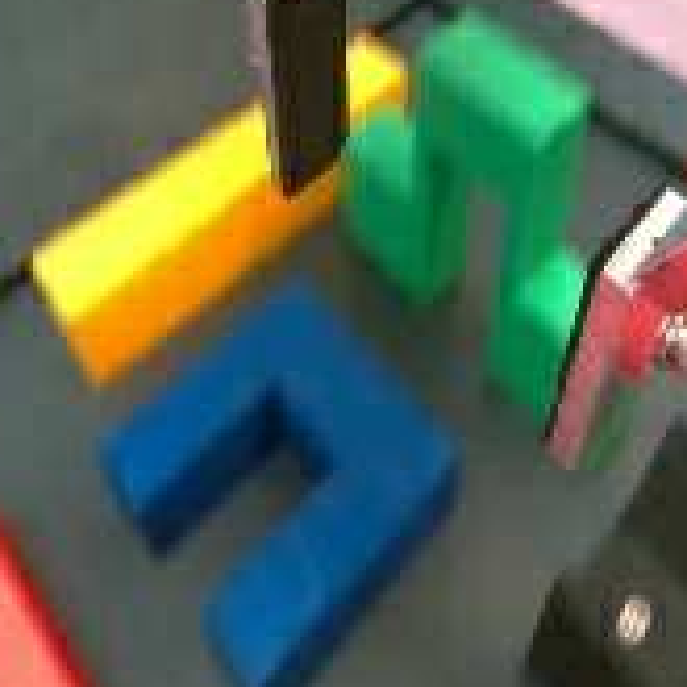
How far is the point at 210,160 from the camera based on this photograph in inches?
12.93

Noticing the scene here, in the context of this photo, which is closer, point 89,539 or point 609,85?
point 89,539

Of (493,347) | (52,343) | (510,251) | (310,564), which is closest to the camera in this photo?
(310,564)

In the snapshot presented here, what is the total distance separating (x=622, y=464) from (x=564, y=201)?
8.9 centimetres

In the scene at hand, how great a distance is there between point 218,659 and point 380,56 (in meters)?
0.254

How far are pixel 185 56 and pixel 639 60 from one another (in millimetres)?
263

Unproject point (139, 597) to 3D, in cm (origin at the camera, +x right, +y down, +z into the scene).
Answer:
(-7.9, 7.5, 25.5)

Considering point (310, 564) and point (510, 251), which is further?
point (510, 251)

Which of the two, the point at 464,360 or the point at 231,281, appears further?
the point at 231,281

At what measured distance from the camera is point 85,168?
0.359m

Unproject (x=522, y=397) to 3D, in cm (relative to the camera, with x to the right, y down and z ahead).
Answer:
(8.0, 1.8, 28.6)

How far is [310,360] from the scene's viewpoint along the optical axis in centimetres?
27.1

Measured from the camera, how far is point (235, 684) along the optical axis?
23.4cm

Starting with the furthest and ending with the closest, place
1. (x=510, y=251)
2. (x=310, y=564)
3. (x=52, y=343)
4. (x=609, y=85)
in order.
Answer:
1. (x=609, y=85)
2. (x=52, y=343)
3. (x=510, y=251)
4. (x=310, y=564)

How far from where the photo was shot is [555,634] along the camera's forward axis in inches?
8.06

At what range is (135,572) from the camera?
26.1 centimetres

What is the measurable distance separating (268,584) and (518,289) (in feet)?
0.430

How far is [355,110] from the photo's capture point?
13.69 inches

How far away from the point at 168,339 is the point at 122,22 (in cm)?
14.0

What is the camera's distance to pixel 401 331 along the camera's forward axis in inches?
12.47

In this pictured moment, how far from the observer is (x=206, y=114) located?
1.298 feet

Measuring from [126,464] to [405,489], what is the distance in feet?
0.346

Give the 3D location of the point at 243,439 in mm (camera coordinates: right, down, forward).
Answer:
(-40, 29, 267)
